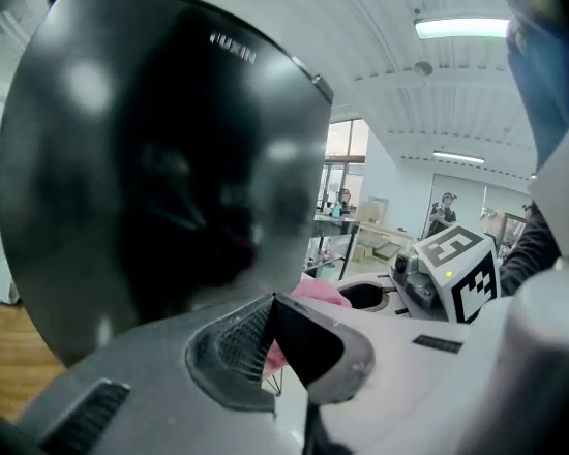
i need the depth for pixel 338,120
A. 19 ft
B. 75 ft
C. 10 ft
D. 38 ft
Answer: A.
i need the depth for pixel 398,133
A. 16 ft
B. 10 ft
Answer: B.
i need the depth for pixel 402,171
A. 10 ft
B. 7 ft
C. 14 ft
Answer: C.
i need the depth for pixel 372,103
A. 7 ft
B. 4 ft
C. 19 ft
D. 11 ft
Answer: A.
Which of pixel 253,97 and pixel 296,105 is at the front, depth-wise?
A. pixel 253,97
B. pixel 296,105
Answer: A.
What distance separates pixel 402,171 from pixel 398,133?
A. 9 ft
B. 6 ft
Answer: B.
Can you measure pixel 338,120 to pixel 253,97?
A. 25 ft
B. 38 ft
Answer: A.
